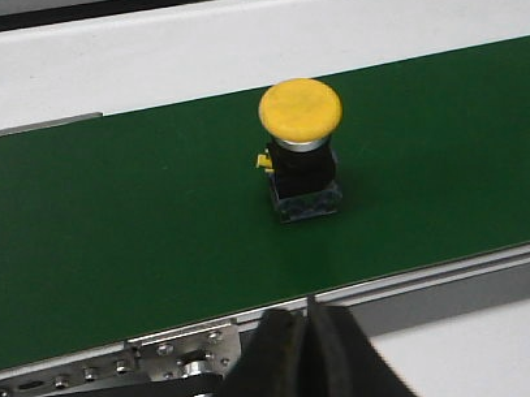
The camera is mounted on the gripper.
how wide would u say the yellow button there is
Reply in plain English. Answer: 0.037 m or so.
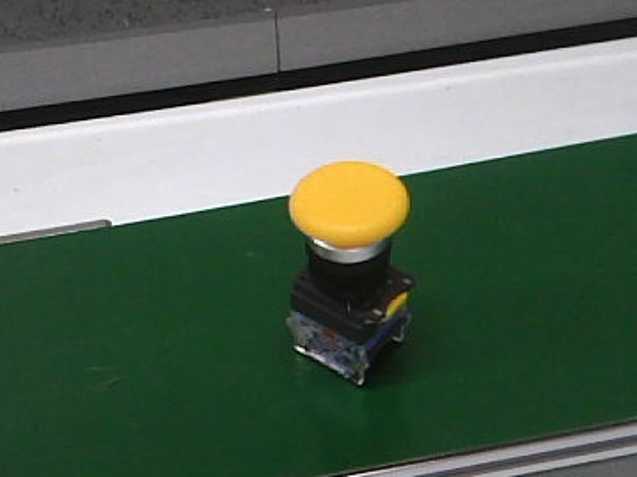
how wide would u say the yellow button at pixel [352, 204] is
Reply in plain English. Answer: 0.036 m or so.
